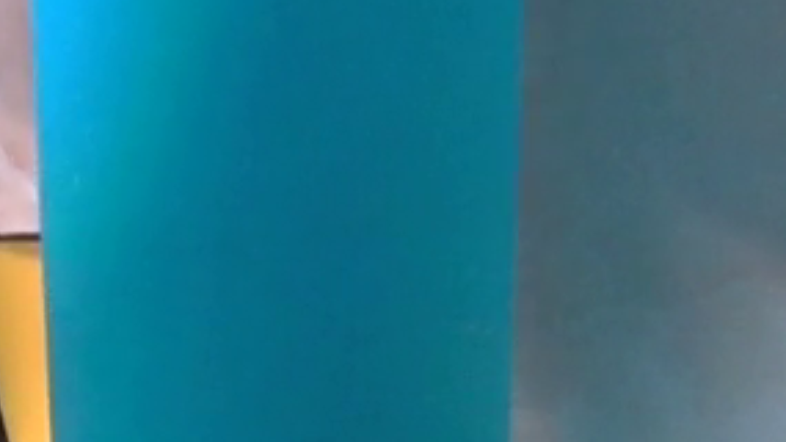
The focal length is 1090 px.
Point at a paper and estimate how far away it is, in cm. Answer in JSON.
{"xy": [277, 145], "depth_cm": 5.4}
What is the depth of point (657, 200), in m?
0.13
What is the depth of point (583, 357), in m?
0.15
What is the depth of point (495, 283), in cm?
6.2
